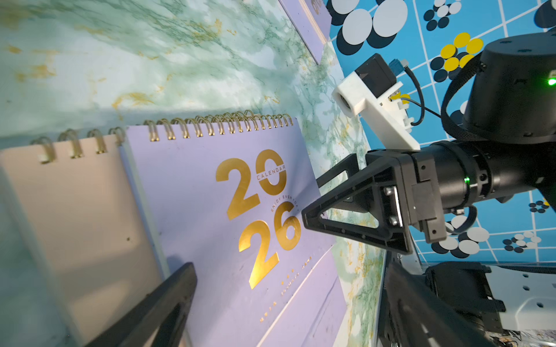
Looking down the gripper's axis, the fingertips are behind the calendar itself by five centimetres.
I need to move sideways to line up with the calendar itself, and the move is four centimetres to the left.
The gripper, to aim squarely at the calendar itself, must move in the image up.
